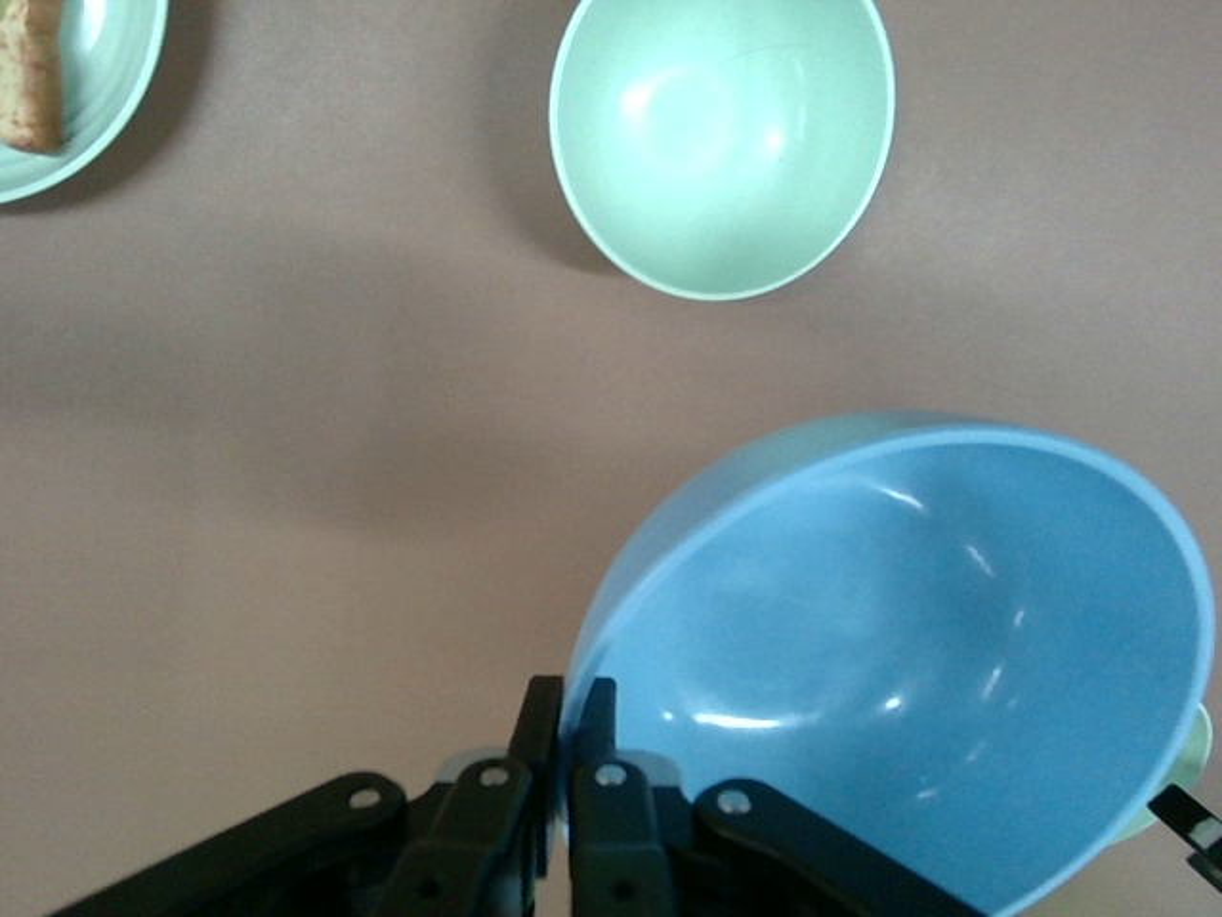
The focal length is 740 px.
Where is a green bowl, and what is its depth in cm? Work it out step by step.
Position in the image: (722, 125)
Edge pixels: (552, 149), (886, 149)
Apparent span = 886 - 552 = 334 px
True span ≈ 13.3 cm
Depth = focal length * true span / apparent span = 740 * 13.3 / 334 = 29.5 cm
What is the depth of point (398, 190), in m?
0.324
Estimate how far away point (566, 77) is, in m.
0.275
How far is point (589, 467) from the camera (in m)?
0.385
